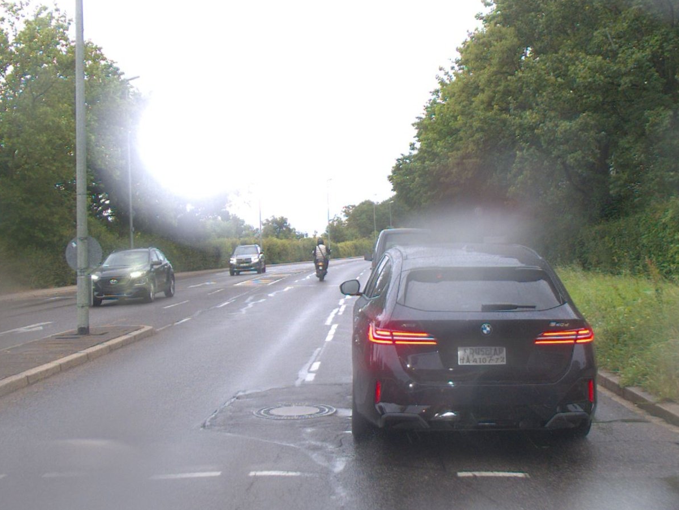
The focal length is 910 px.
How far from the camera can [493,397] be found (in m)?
6.10

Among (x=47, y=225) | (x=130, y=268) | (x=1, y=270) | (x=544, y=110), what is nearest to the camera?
(x=544, y=110)

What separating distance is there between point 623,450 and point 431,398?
131 cm

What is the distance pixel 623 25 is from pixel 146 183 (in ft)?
114

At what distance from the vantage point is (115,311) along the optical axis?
2333 cm

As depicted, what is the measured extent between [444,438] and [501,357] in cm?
64

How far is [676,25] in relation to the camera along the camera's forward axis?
1076 inches

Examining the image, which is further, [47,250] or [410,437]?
[47,250]

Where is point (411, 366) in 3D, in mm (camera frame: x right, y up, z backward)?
(486, -707, -6114)

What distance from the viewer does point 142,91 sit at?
58049mm

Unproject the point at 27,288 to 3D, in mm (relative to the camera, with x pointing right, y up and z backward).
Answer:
(-13062, -1359, -38535)

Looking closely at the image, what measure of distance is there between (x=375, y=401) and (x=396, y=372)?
23 centimetres

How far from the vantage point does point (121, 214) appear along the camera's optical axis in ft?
192

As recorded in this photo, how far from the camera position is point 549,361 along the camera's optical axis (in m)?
6.10

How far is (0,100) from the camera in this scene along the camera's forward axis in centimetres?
4429

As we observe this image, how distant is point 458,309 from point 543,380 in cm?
71

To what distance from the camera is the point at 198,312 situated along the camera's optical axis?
21.3m

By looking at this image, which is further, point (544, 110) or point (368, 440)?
point (544, 110)

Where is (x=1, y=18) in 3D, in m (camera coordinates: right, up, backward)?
(-16.70, 11.13, -45.10)

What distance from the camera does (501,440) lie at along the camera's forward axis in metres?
6.05

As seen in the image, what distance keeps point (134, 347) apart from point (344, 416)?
345 inches

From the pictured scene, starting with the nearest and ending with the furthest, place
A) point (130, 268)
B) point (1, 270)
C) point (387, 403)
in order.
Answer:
point (387, 403) < point (130, 268) < point (1, 270)
